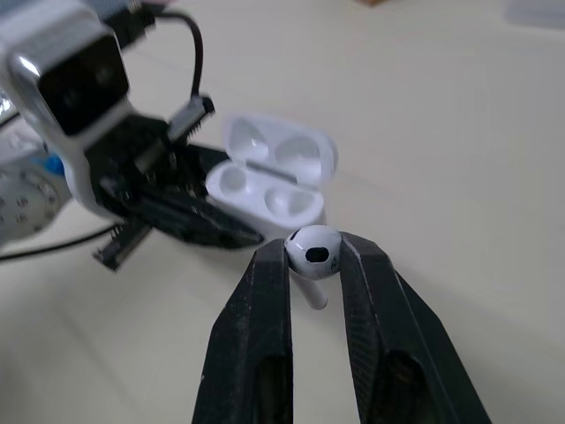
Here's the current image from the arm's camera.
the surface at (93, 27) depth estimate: 5.4 inches.
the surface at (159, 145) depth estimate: 6.8 inches.
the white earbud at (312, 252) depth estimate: 3.7 inches.
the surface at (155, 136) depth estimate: 6.8 inches.
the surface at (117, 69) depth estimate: 6.0 inches.
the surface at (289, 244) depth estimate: 3.8 inches.
